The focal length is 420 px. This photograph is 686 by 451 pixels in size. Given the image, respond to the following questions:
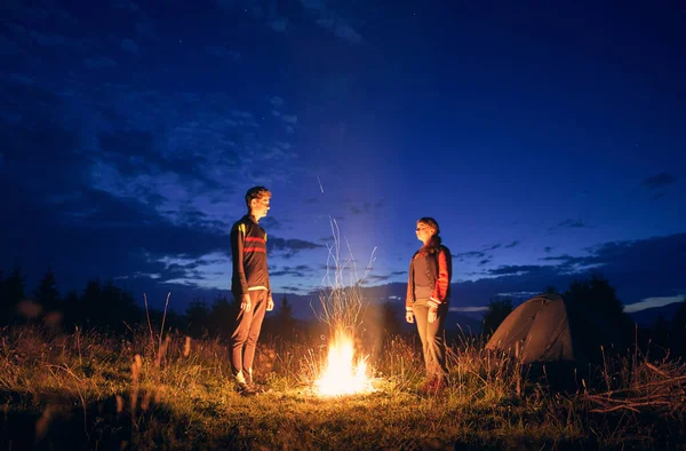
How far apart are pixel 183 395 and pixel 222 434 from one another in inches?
55.9

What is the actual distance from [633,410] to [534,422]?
112cm

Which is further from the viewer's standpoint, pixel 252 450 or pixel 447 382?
pixel 447 382

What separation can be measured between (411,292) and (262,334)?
99.0 ft

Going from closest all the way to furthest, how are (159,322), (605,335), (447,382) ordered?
(447,382) → (605,335) → (159,322)

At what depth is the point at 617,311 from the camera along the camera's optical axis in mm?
21531

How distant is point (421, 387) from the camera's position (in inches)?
254

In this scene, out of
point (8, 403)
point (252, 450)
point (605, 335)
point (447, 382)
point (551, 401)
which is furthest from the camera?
point (605, 335)

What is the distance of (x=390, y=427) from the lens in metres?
4.46

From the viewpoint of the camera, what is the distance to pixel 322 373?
7105mm

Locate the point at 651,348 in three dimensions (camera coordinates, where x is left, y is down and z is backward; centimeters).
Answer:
(-890, 355, -1212)

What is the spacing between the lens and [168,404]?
15.5 feet

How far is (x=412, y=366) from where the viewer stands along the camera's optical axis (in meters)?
7.93

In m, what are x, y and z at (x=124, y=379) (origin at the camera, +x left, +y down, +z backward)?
(3.24, 2.28, -6.21)

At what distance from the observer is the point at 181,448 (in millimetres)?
3885

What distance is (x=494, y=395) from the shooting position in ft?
18.8

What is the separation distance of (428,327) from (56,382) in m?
5.03

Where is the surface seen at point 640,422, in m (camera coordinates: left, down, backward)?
(-3.50, 2.32, -4.93)

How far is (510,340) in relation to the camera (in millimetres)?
9797

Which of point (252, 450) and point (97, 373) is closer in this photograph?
point (252, 450)

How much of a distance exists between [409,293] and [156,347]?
19.1 ft

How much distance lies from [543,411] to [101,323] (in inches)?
1285

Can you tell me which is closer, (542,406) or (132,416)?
(132,416)
